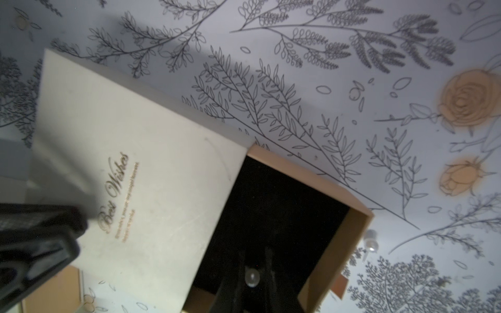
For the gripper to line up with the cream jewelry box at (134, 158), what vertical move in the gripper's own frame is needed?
0.052 metres up.
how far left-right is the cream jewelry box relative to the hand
0.054 metres left.
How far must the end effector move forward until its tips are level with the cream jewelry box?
Approx. 0.007 metres.
